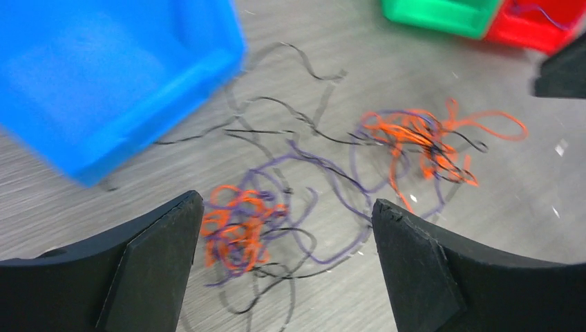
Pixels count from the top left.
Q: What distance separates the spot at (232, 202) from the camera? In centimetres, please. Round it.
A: 25
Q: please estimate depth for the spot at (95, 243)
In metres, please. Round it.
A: 0.08
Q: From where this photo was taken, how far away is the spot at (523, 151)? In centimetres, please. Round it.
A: 35
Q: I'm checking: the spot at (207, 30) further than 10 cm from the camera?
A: Yes.
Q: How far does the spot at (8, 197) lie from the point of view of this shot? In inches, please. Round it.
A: 8
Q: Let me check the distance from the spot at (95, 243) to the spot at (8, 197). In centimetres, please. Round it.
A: 20
